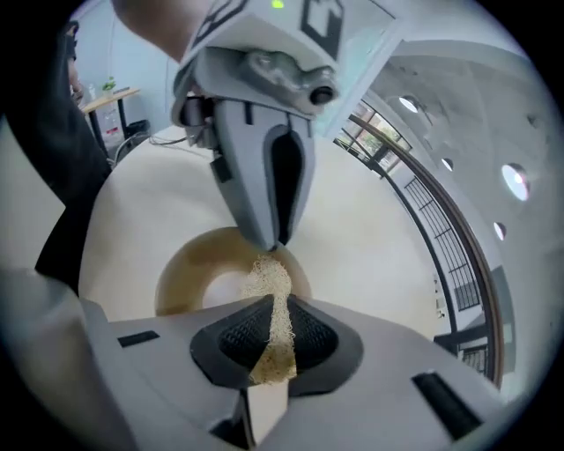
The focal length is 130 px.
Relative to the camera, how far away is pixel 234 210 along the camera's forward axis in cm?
8.9

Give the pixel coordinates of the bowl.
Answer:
(189, 264)

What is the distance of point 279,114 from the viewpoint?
0.07 meters

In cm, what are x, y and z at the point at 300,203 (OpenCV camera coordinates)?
(1.6, -2.2, 11.5)

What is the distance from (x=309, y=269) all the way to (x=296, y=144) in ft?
0.47

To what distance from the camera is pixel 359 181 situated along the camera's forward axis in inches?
16.99

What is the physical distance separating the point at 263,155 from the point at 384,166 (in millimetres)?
6576

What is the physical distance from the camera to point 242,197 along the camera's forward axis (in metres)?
0.08

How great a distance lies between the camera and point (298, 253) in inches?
6.93

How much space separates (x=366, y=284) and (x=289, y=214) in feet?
0.60

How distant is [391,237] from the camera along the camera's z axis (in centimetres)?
30.5

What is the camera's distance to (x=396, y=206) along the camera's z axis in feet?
1.55

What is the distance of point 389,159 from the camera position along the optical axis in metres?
4.12

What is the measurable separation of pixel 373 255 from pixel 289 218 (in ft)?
0.72

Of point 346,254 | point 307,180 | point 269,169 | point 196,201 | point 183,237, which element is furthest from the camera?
point 346,254

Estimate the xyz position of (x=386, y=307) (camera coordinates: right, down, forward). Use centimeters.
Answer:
(18.2, 13.8, 17.5)

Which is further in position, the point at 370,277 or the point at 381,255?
the point at 381,255

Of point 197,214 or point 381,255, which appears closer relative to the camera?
point 197,214
